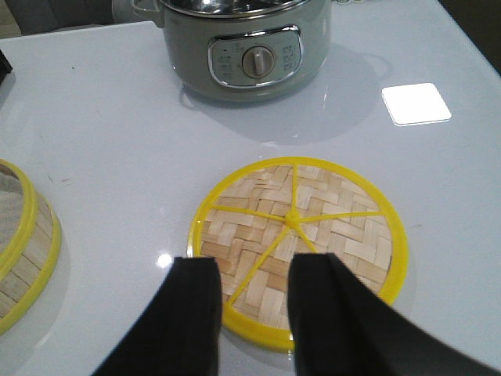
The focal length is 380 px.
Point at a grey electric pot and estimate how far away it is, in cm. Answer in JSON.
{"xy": [237, 50], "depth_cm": 47.1}
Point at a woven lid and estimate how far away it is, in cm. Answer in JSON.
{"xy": [279, 207], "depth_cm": 40.1}
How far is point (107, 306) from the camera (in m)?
0.384
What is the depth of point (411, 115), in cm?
52.0
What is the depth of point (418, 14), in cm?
68.1
